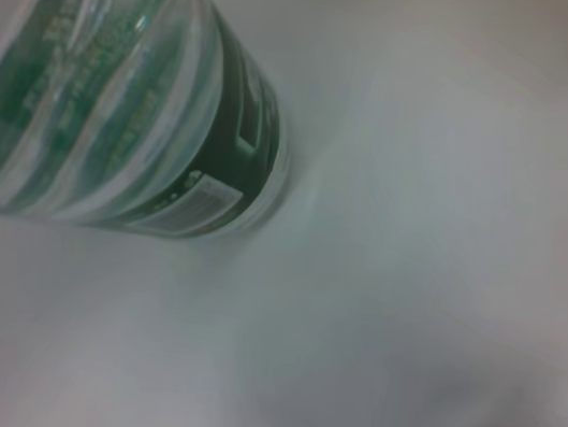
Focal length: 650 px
Camera distance of pixel (x=325, y=421)?
(A) 19.6 cm (B) 37.9 cm (C) 73.3 cm

A

Is it more than 50 cm from the camera to pixel (x=384, y=76)?
(A) No (B) Yes

A

What is the depth value of pixel (x=304, y=408)?
(A) 19.7 cm (B) 40.8 cm

A

please estimate depth for pixel (x=504, y=63)
(A) 28.8 cm (B) 19.7 cm

B

Let me know the depth of pixel (x=266, y=41).
(A) 86.5 cm (B) 34.0 cm (C) 21.3 cm (D) 54.2 cm

C

